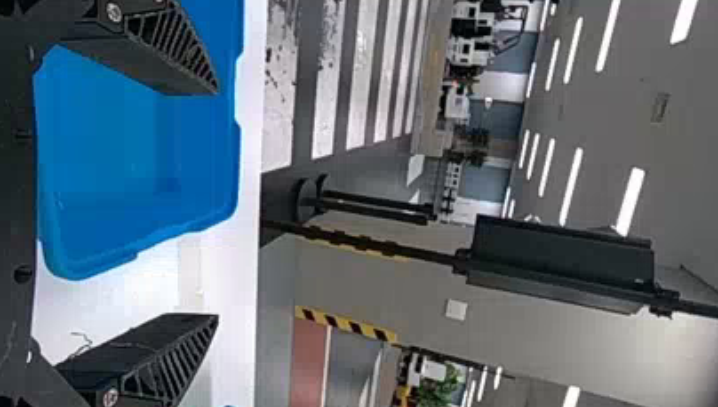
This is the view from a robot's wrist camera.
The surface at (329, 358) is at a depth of 13.3 feet.
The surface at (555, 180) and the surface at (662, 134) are 11.5 feet apart.
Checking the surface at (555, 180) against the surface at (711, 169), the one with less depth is the surface at (711, 169).
